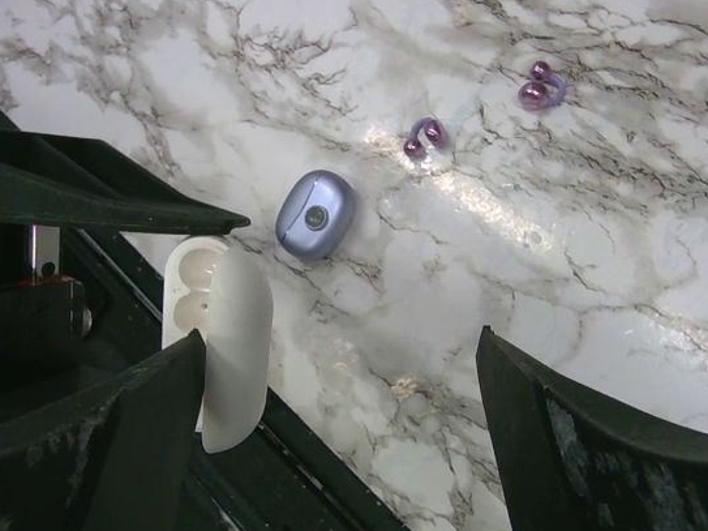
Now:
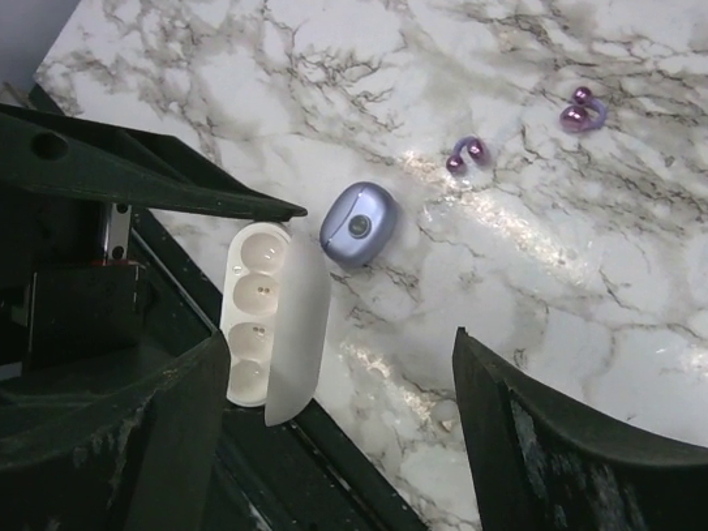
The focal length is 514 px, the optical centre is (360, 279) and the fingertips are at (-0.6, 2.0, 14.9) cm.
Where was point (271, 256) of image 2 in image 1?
[213, 271]
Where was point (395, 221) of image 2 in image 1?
[354, 210]
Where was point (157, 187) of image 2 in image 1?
[77, 204]
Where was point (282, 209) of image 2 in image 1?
[220, 221]
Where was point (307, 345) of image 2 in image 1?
[247, 361]
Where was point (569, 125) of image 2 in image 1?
[528, 103]
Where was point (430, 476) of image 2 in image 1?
[403, 472]
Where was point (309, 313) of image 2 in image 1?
[248, 327]
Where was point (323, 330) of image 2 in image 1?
[266, 343]
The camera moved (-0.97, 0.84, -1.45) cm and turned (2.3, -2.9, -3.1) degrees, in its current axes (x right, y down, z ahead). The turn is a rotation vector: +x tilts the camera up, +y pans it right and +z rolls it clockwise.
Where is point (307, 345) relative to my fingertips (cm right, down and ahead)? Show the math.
In image 1: (247, 361)
Lens distortion: small
With the camera's turn undone = (247, 361) rotated by (-2.3, 2.9, 3.1) degrees = (269, 376)
Parallax in x = 269 - 307 = -38 px
Pixels from centre = 269 - 360 = -91 px
Depth = (focal length × move right - pixels from centre × move ahead) / parallax = (514 × (-0.97) - (-91) × (-1.45)) / (-38) = (-498.58 - 131.95) / (-38) = -630.53 / (-38) = 16.6 cm
Right of the camera = (x - centre x) × depth / focal length = (307 - 360) × 16.6 / 514 = -1.7 cm
Down from the camera = (y - centre y) × depth / focal length = (345 - 279) × 16.6 / 514 = 2.1 cm
From the fingertips = (right, down, depth) - fingertips = (-1.7, 2.1, 16.6) - (-0.6, 2.0, 14.9) = (-1.1, 0.1, 1.7) cm
Would closing now pinch that exact spot? maybe
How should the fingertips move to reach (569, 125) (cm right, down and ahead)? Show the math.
In image 1: (528, 103)
Lens distortion: small
With the camera's turn undone = (528, 103) rotated by (-2.3, 2.9, 3.1) degrees = (564, 133)
Parallax in y = 133 - 125 = 8 px, too small to triangulate
Estimated depth ≈ 33.2 cm
Right of the camera = (x - centre x) × depth / focal length = (569 - 360) × 33.2 / 514 = 13.5 cm
Down from the camera = (y - centre y) × depth / focal length = (125 - 279) × 33.2 / 514 = -9.9 cm
From the fingertips = (right, down, depth) - fingertips = (13.5, -9.9, 33.2) - (-0.6, 2.0, 14.9) = (14.1, -11.9, 18.3) cm
Would closing now pinch that exact spot? no
